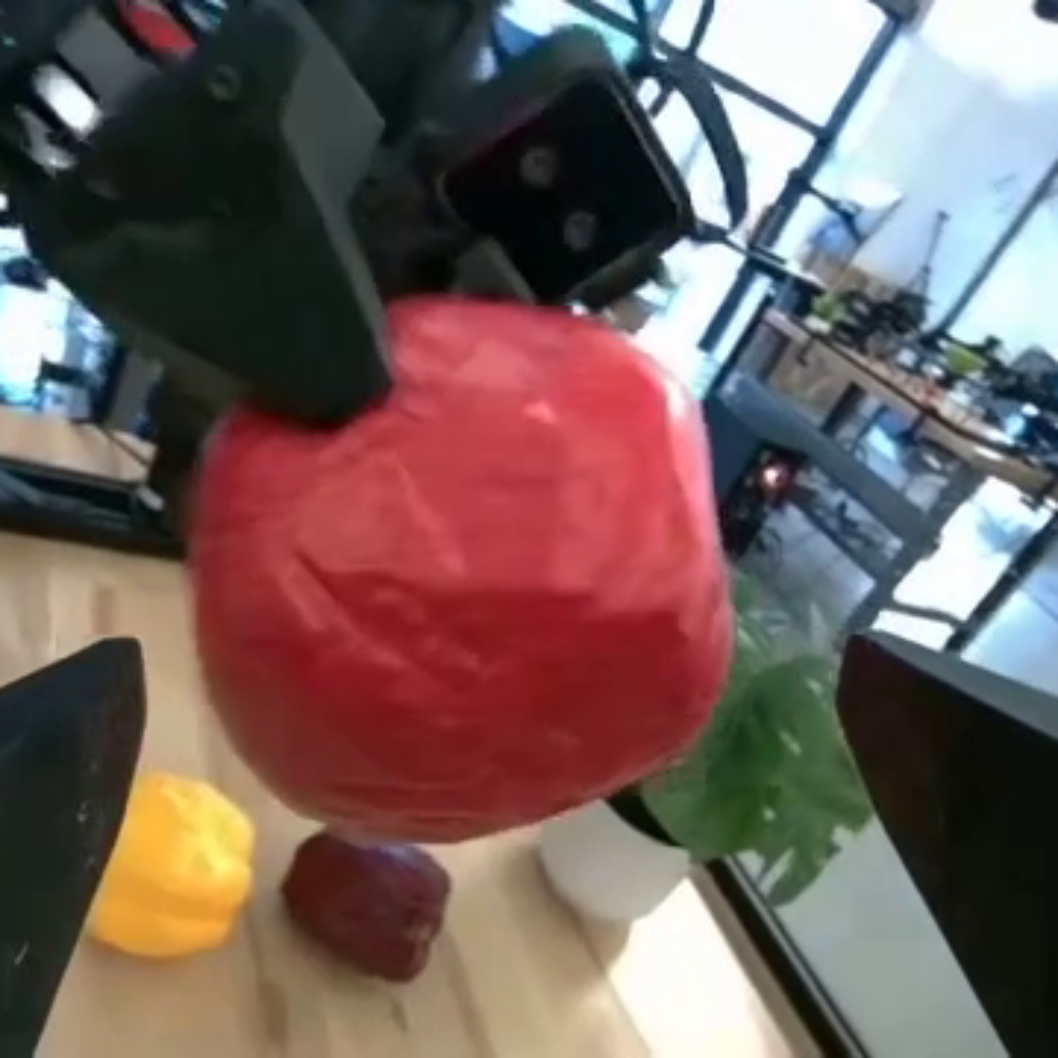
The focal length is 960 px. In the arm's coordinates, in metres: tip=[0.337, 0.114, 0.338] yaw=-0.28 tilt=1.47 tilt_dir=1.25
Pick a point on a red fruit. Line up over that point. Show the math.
Red fruit: pixel (462, 568)
Spot straight below the gripper: (521, 683)
Gap right in the picture ≈ -0.009 m
Gap up in the picture ≈ 0.008 m
Picture right, in the arm's axes = (cos(yaw), sin(yaw)) = (cos(-0.28), sin(-0.28)) = (0.961, -0.276)
Picture up, in the arm's axes = (-sin(yaw), cos(yaw)) = (0.276, 0.961)
Move = gap right × picture right + gap up × picture up = -0.009 × (0.961, -0.276) + 0.008 × (0.276, 0.961) = (-0.006, 0.010) m
New position = tip + move = (0.337, 0.114) + (-0.006, 0.010) = (0.331, 0.124) m
Distance to move = √((-0.006)² + 0.010²) = 0.012 m
Lined up already (within 0.02 m)? 0.012 < 0.02, so yes
